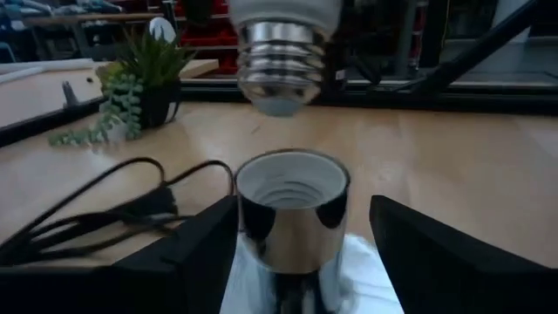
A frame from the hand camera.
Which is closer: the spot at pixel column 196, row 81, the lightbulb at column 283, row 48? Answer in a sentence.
That's the lightbulb at column 283, row 48.

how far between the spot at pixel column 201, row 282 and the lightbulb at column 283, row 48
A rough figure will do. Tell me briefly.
Roughly 6 cm.

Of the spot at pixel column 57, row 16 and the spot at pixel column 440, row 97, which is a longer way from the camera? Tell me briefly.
Looks like the spot at pixel column 57, row 16.

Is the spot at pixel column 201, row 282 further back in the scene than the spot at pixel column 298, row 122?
No.

